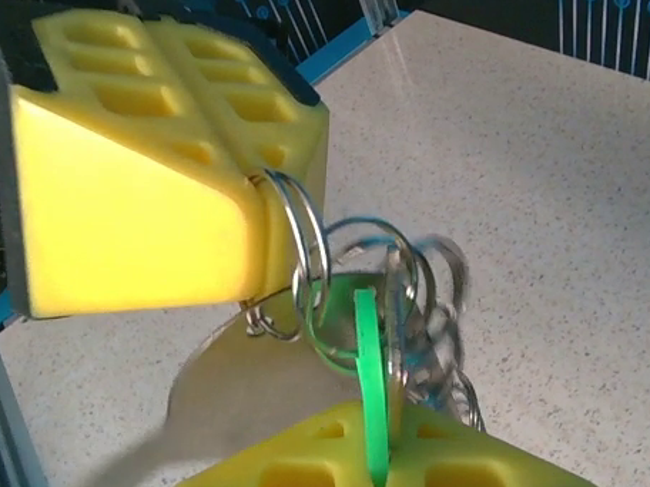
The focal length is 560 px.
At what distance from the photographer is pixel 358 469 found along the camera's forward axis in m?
0.070

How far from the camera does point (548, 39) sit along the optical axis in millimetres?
642

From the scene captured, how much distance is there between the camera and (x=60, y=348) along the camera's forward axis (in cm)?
62.8

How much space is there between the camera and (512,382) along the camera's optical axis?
1.399ft

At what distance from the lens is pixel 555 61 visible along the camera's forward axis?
0.631m

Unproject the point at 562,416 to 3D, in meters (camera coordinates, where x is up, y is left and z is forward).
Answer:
(-0.127, -0.174, 0.397)

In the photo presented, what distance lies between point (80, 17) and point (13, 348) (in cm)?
64.7

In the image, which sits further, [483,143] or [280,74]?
[483,143]

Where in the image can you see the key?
(369, 372)

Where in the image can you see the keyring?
(305, 254)

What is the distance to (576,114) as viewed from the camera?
0.571m

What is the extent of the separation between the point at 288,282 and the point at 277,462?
0.080 ft

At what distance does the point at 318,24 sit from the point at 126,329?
1.674ft

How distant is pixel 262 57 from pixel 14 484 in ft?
1.864

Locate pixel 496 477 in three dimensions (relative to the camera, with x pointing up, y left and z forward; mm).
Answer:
(-29, -22, 69)

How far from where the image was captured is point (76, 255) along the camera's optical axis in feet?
0.270

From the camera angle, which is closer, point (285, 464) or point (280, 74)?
point (285, 464)

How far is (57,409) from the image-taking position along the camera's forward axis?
0.575 m

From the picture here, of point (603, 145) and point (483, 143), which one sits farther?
point (483, 143)
